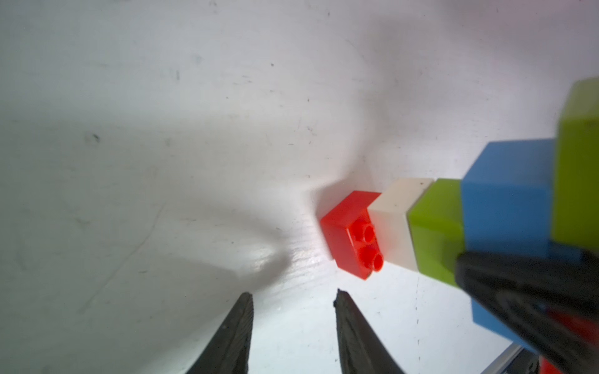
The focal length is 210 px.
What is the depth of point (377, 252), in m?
0.107
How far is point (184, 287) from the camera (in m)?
0.089
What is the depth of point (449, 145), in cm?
16.0
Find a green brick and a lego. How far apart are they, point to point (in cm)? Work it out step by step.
Green brick: at (435, 221), depth ~ 8.3 cm
Lego: at (346, 225), depth ~ 10.0 cm
Gap in the image plane ~ 3.2 cm
Depth gap = 10.0 - 8.3 = 1.7 cm
Straight-line distance = sqrt(gap in the image plane**2 + depth gap**2) = sqrt(3.2**2 + 1.7**2) = 3.6 cm
